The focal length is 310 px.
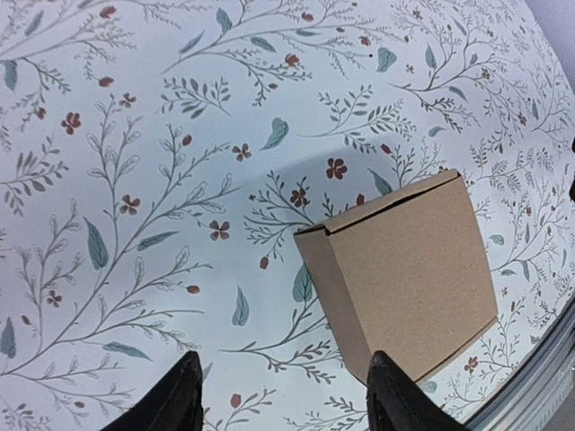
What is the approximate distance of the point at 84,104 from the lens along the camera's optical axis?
7.14 inches

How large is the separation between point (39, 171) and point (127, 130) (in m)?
0.073

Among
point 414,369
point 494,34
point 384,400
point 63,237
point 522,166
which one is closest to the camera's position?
point 384,400

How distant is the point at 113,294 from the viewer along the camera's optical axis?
0.569 feet

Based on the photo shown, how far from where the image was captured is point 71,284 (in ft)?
0.548

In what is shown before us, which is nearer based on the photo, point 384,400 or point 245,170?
point 384,400

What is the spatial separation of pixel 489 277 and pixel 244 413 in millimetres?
192

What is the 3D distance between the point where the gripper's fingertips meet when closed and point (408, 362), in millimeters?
95

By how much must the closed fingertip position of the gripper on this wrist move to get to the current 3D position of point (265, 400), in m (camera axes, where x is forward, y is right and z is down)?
(0.095, -0.014, 0.080)

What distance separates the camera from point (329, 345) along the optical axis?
202 millimetres

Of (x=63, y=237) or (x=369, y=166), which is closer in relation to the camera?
(x=63, y=237)

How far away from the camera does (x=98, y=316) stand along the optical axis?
169mm

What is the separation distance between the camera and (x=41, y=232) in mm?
165

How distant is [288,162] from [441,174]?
10.2 centimetres

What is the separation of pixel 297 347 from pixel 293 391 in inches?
1.37

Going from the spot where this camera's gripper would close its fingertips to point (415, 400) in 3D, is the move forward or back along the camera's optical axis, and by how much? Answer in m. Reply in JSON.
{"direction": "back", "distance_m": 0.031}

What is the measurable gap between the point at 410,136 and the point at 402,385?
21.4cm

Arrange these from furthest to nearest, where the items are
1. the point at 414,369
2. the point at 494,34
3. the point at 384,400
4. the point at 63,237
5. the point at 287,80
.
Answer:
1. the point at 494,34
2. the point at 287,80
3. the point at 63,237
4. the point at 414,369
5. the point at 384,400

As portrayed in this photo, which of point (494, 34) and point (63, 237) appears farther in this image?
point (494, 34)

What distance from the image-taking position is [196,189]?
0.194m

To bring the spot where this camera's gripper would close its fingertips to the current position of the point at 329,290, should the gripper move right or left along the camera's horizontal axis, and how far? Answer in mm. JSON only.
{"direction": "right", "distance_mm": 26}

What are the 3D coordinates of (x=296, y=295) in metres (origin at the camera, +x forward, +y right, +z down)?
(0.201, 0.008, 0.057)

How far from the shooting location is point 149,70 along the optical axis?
19.5 centimetres

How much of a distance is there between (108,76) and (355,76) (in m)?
0.196

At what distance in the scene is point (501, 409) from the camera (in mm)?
239

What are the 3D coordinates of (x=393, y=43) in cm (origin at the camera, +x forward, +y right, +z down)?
(24.9, 10.3, -15.9)

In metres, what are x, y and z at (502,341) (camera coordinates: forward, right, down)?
(0.243, 0.227, 0.136)
